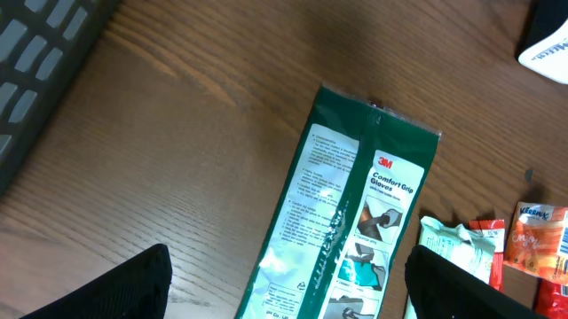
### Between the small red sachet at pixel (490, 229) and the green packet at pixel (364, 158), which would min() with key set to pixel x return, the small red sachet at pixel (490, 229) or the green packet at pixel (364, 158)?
The green packet.

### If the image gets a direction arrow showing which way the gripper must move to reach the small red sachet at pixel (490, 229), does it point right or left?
Right.

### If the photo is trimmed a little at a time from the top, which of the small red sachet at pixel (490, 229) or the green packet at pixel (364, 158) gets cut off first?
The green packet.

